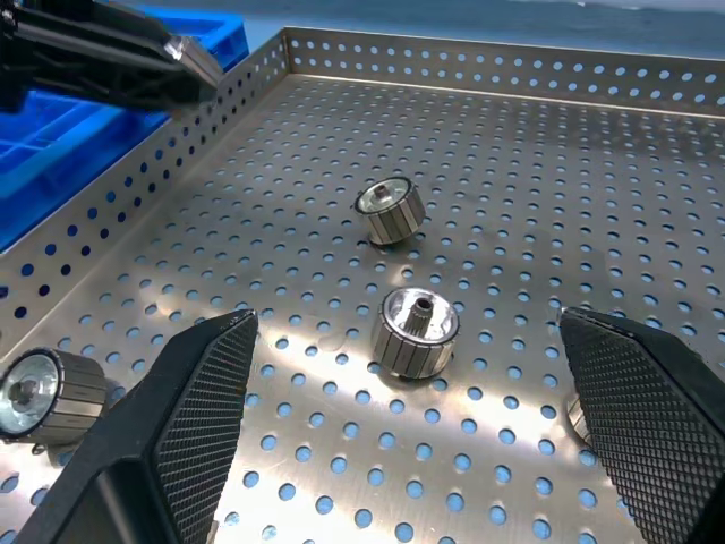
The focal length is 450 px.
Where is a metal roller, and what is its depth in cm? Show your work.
Location: (416, 328)
Opposite edges: (404, 377), (426, 289)
Span in pixels = √((426 − 404)² + (377 − 289)²) = 91 px
True span ≈ 4.2 cm
Distance = focal length × true span ÷ span in pixels = 450 × 4.2 ÷ 91 = 20.8 cm
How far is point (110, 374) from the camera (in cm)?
22.3
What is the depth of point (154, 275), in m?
0.269
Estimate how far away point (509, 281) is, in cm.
25.5
